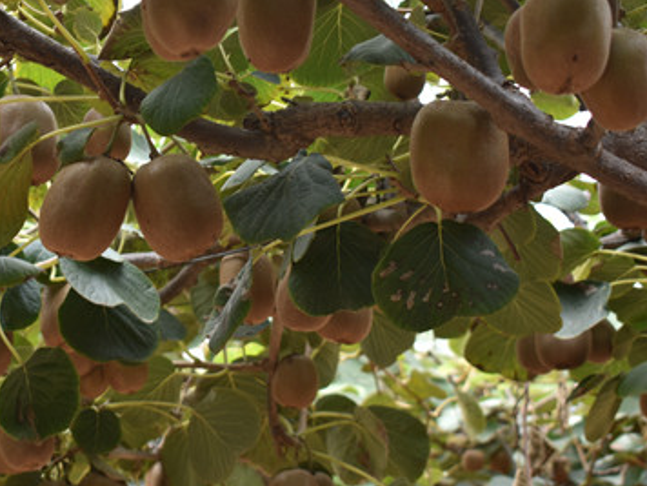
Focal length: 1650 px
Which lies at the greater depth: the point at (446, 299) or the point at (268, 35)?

The point at (446, 299) is further.

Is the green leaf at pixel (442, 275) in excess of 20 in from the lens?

Yep.

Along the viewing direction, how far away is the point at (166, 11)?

35.6 in, roughly.

